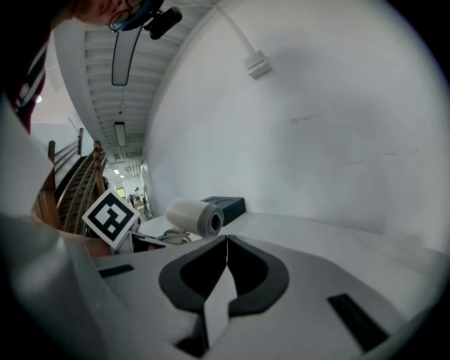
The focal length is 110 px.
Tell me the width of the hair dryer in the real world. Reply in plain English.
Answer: I'd put it at 65 mm.
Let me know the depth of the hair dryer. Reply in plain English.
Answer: About 187 mm from the camera.
